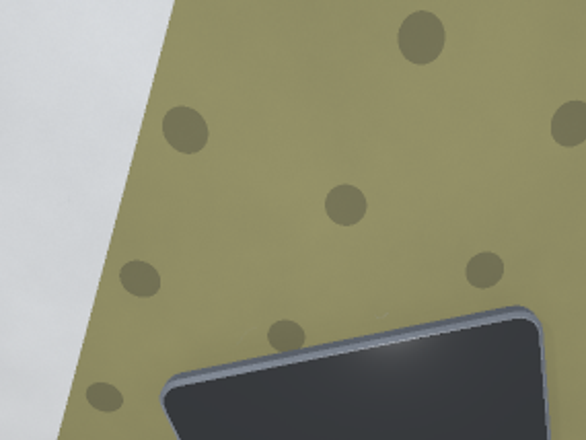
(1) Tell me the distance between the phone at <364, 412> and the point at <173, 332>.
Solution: around 0.077 m
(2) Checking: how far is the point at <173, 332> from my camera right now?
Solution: around 0.192 m
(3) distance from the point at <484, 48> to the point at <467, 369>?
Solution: around 0.106 m
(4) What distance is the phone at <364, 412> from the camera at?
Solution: around 0.181 m
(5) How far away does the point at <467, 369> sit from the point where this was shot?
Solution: around 0.171 m
